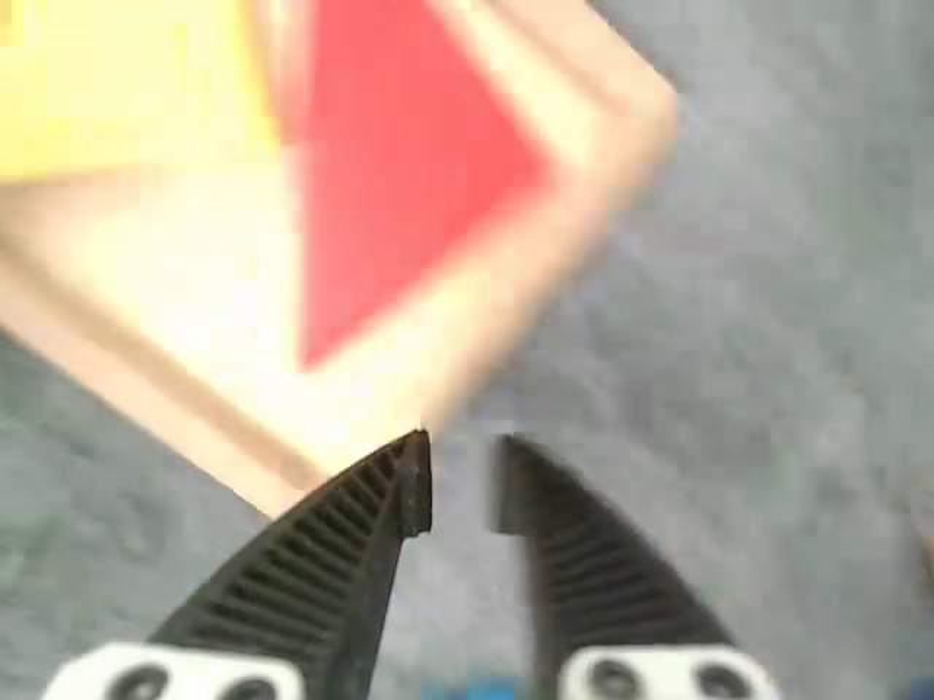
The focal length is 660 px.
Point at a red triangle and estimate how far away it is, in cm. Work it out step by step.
Location: (396, 162)
Edges: (302, 183), (543, 181)
Apparent size = sqrt((543 - 302)**2 + (183 - 181)**2) = 241 px
Real size ~ 5.0 cm
Distance from the camera = focal length * real size / apparent size = 660 * 5.0 / 241 = 13.7 cm
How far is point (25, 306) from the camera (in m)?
0.143
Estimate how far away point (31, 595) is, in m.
0.162
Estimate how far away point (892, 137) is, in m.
0.136
